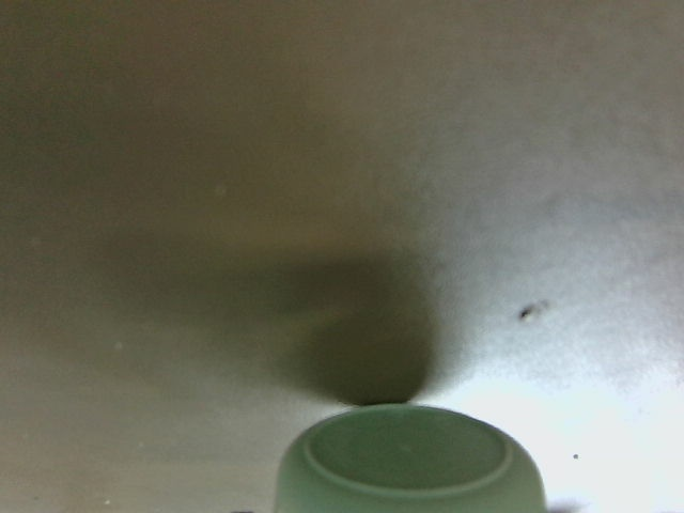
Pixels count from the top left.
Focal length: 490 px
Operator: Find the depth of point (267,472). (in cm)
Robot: 19.3
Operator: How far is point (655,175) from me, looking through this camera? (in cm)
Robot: 6.4
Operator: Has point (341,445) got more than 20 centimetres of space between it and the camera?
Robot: no
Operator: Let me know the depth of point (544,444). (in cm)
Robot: 18.2
